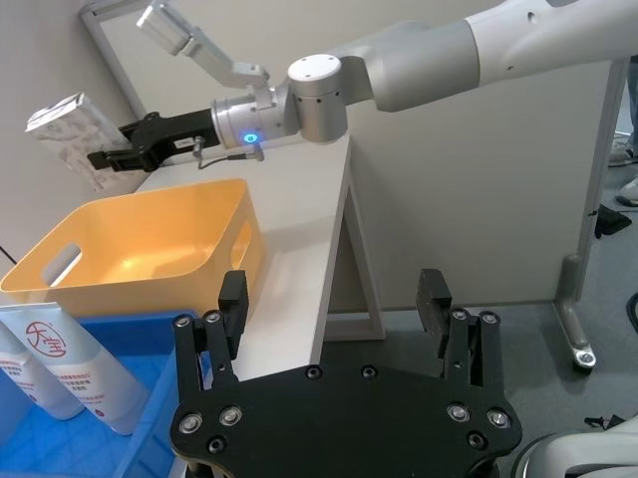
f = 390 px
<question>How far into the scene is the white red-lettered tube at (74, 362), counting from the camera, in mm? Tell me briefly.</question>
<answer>I'd estimate 368 mm.</answer>
